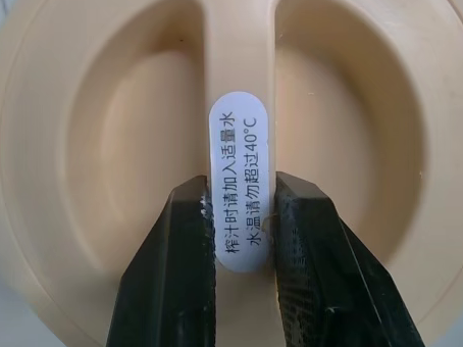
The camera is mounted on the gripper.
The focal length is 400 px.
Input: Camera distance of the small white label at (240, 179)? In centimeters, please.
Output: 8.8
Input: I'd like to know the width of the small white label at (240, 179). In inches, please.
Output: 0.5
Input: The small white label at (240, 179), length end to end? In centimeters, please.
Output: 4.0
